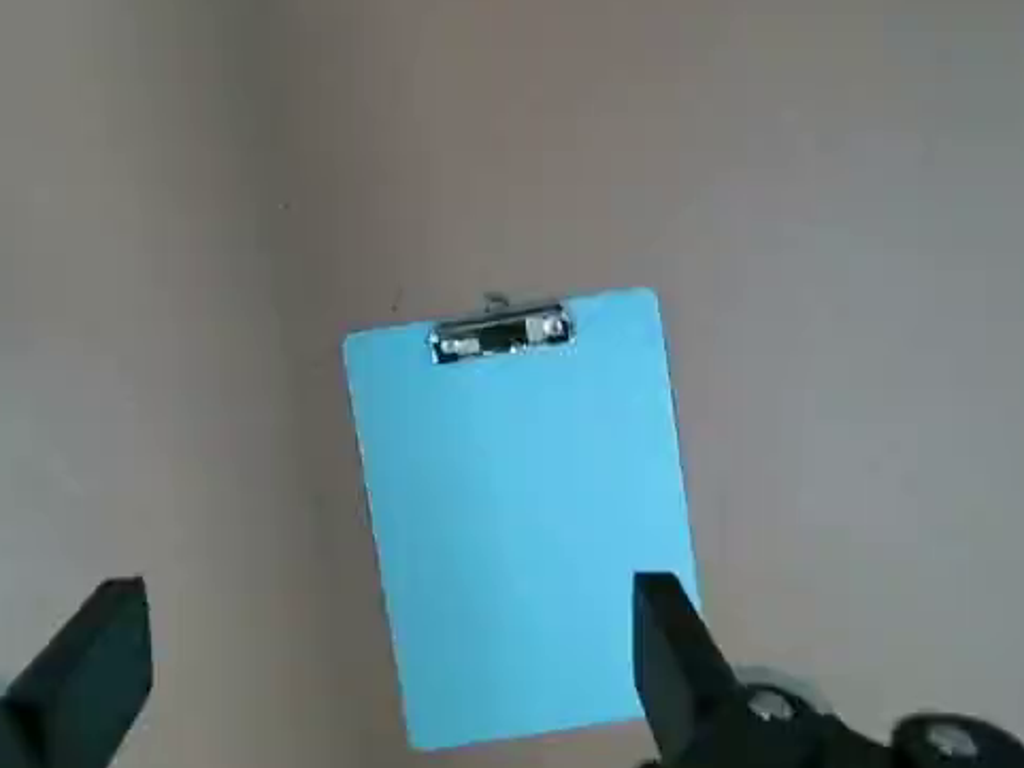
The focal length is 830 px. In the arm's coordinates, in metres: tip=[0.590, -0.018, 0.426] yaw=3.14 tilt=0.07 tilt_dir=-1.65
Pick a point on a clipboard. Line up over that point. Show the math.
Clipboard: at (514, 426)
Going straight down, the gripper lands at: (430, 343)
Error right in the picture ≈ 0.058 m
Error up in the picture ≈ -0.060 m
Picture right, in the arm's axes = (cos(yaw), sin(yaw)) = (cos(3.14), sin(3.14)) = (-1.000, 0.002)
Picture up, in the arm's axes = (-sin(yaw), cos(yaw)) = (-0.002, -1.000)
Move = error right × picture right + error up × picture up = 0.058 × (-1.000, 0.002) + (-0.060) × (-0.002, -1.000) = (-0.058, 0.060) m
New position = tip + move = (0.590, -0.018) + (-0.058, 0.060) = (0.532, 0.042) m
Distance to move = √((-0.058)² + 0.060²) = 0.083 m
Lined up to begin with (within 0.02 m)? 0.083 ≥ 0.02, so no
